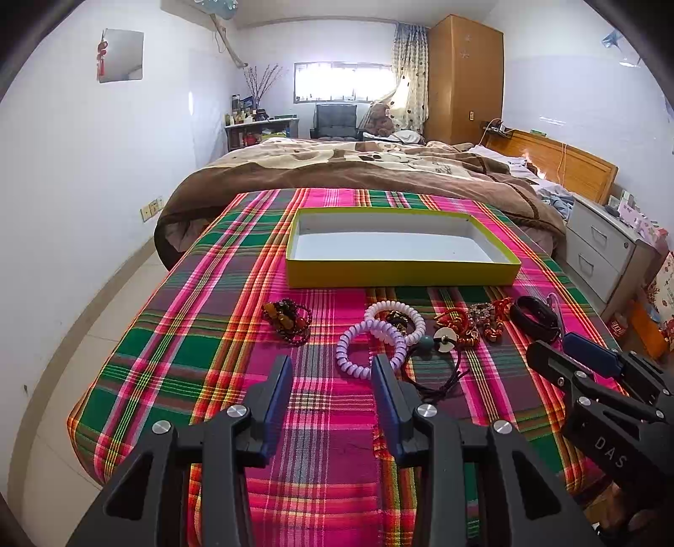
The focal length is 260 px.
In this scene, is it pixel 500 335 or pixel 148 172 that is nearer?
pixel 500 335

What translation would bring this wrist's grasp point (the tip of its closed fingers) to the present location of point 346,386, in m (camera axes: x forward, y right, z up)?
(0.048, 0.009, -0.032)

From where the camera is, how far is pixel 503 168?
1.189 metres

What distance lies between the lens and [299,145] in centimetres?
137.8

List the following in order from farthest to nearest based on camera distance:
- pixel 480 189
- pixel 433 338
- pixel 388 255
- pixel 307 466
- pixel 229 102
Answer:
1. pixel 229 102
2. pixel 480 189
3. pixel 388 255
4. pixel 433 338
5. pixel 307 466

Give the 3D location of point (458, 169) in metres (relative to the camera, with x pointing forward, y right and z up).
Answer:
(1.141, 0.660, 0.662)

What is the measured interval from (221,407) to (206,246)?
25.0 cm

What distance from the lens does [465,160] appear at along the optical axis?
1.236 meters

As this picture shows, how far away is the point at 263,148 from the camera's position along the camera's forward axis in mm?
1142

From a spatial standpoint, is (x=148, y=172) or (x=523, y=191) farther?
(x=148, y=172)

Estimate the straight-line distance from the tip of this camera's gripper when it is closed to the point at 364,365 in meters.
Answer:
0.070

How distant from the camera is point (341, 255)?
316 mm

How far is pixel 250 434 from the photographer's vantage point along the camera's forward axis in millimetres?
69

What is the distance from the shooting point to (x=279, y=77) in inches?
85.27

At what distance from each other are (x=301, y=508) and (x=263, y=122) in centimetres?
296.9

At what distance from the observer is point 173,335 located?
0.206 meters

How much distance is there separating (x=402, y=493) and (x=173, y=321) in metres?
0.243

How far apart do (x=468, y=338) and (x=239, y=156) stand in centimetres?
116.4

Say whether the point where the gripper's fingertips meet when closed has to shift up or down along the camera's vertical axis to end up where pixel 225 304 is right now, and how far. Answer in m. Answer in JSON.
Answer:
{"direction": "up", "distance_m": 0.024}

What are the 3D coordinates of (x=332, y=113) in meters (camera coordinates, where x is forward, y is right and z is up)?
(2.373, -0.018, 2.010)

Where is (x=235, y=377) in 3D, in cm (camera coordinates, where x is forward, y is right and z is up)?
(18.0, -7.5, -6.3)

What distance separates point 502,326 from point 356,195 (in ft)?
1.327

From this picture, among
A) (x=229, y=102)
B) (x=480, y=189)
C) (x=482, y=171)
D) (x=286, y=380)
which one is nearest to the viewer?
(x=286, y=380)

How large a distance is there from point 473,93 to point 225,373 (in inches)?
106.98

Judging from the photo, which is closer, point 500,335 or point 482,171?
point 500,335

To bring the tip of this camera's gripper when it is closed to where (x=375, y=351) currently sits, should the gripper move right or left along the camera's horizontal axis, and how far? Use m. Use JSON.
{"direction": "right", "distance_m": 0.034}

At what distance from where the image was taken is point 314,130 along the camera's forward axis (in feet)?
8.012
